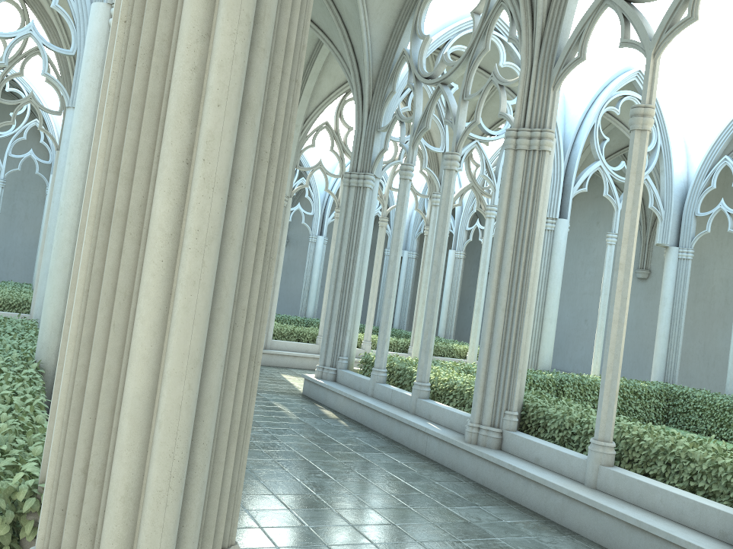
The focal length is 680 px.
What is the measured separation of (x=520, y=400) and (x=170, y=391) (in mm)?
6341

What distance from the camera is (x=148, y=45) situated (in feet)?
7.74

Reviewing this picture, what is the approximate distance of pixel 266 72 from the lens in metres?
2.46

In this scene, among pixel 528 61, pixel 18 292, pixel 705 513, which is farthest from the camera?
pixel 18 292

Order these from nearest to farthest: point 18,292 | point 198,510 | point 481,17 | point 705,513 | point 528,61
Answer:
point 198,510 < point 705,513 < point 528,61 < point 481,17 < point 18,292

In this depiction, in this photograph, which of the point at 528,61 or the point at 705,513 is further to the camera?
the point at 528,61

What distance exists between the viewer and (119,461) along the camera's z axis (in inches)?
88.6

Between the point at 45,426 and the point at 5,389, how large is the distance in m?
1.09

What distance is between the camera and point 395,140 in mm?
12417

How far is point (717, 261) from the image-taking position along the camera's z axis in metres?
19.7

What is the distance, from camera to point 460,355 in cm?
1933

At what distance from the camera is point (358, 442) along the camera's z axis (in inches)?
342

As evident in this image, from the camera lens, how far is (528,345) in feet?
26.3

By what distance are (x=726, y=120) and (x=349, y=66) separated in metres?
10.7

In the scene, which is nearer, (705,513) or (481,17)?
(705,513)

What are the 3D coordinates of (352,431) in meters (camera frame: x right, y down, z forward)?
(-0.20, 2.18, 9.37)

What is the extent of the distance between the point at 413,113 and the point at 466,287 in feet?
66.9

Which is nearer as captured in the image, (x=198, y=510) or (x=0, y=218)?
(x=198, y=510)

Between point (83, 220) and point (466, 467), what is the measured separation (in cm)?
595

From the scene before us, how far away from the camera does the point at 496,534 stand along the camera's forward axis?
18.9ft

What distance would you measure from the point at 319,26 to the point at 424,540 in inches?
396

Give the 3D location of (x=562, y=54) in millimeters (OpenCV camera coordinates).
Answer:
(2269, -2546, 7795)

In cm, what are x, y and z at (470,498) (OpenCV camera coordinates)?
(104, 224, 677)
